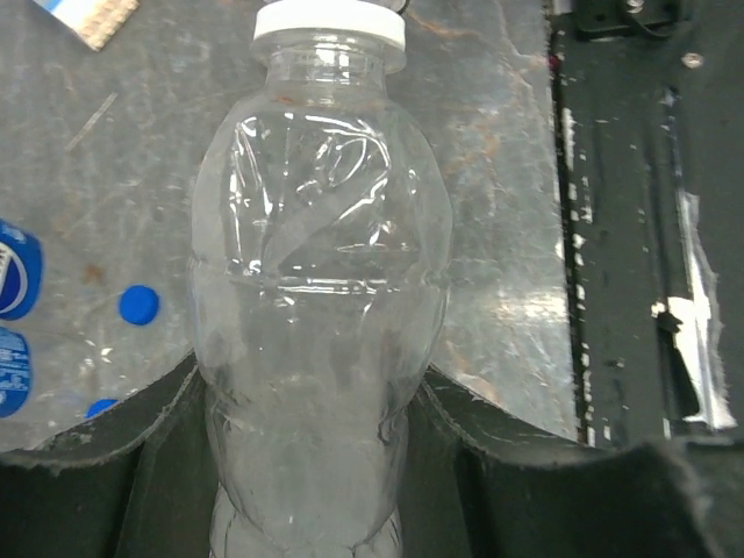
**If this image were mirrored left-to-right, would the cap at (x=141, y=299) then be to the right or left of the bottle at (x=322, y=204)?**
right

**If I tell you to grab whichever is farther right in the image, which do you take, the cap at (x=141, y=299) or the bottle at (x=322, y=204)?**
the bottle

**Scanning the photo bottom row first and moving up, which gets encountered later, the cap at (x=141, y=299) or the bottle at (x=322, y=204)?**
the bottle

